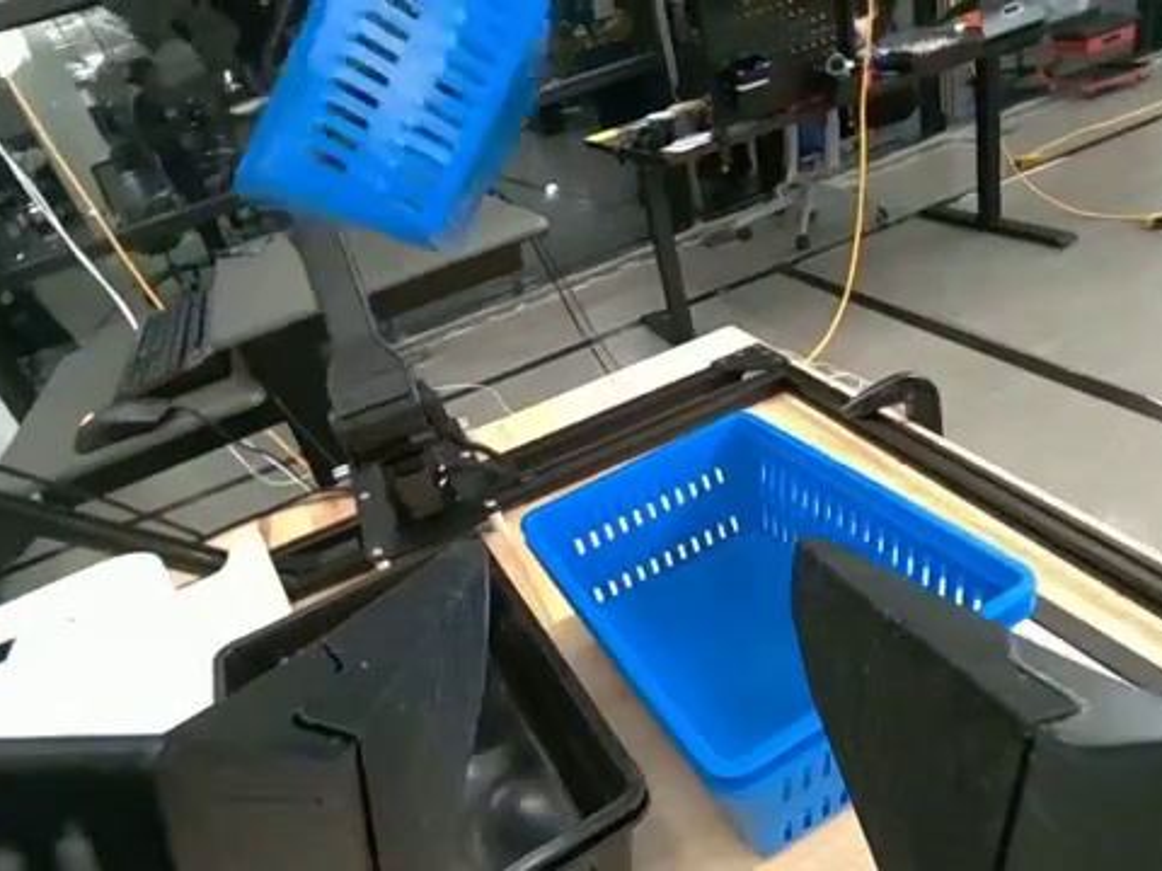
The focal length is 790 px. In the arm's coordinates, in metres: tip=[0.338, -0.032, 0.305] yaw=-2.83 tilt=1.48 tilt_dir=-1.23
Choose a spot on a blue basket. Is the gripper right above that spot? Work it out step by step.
Blue basket: at (734, 487)
Going straight down, the gripper lands: below the image
Gap right in the image: about 0.030 m
Gap up in the image: about 0.226 m
Image right, in the arm's axes = (cos(yaw), sin(yaw)) = (cos(-2.83), sin(-2.83)) = (-0.952, -0.307)
Image up, in the arm's axes = (-sin(yaw), cos(yaw)) = (0.307, -0.952)
Move = gap right * image right + gap up * image up = 0.030 * (-0.952, -0.307) + 0.226 * (0.307, -0.952) = (0.041, -0.224) m
New position = tip + move = (0.338, -0.032) + (0.041, -0.224) = (0.379, -0.256) m
Length of the move = sqrt(0.041^2 + (-0.224)^2) = 0.228 m
Lined up (within 0.02 m)? 0.228 >= 0.02, so no
